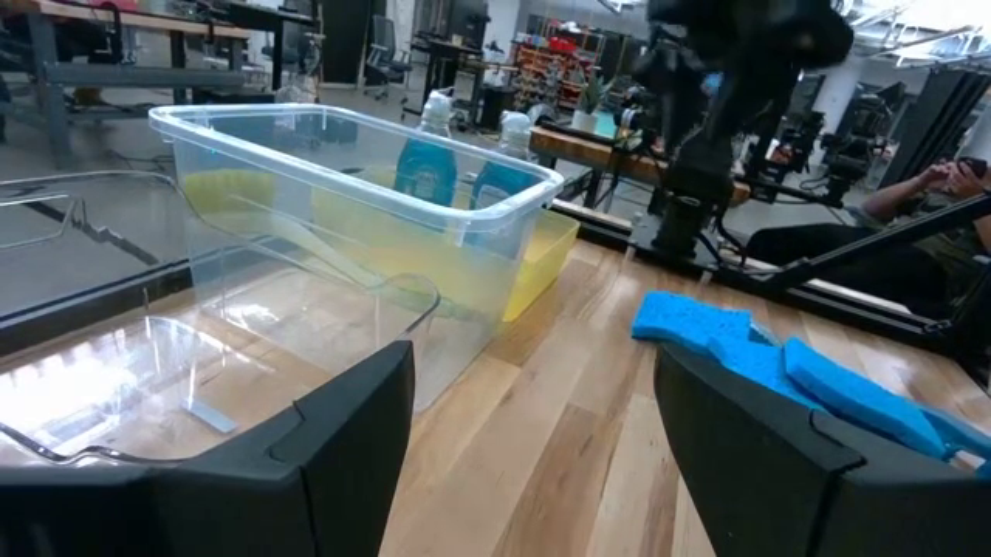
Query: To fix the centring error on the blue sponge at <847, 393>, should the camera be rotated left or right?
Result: right
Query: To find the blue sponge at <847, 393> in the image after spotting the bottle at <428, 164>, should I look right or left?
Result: right
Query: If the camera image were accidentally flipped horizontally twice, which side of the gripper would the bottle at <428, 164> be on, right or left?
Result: left
